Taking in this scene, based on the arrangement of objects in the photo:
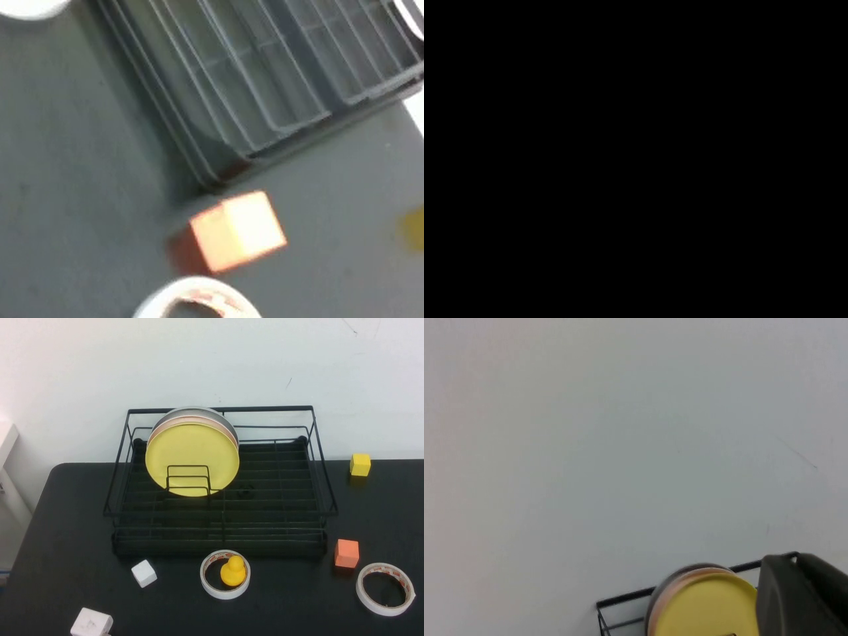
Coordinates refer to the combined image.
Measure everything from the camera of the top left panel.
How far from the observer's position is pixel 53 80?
0.498 meters

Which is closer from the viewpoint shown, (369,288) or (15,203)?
(15,203)

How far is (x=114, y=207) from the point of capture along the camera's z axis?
49.0 centimetres

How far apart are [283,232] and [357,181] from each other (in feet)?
0.339

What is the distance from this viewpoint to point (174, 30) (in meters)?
0.557

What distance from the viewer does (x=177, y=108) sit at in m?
0.536

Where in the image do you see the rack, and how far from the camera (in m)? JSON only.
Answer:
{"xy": [260, 45], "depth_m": 0.613}

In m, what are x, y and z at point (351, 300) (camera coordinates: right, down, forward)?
(0.101, 0.104, 0.589)

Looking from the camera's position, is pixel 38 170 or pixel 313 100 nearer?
pixel 38 170

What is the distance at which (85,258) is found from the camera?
46.4cm

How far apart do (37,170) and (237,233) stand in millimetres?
130

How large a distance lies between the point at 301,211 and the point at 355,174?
0.255 feet

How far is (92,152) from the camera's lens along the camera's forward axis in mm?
496

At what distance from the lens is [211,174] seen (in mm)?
539

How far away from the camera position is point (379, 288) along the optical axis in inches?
24.12

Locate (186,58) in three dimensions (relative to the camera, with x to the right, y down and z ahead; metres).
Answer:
(-0.018, -0.070, 0.553)

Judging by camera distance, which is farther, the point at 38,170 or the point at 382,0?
the point at 382,0

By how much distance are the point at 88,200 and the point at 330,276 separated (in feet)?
0.662
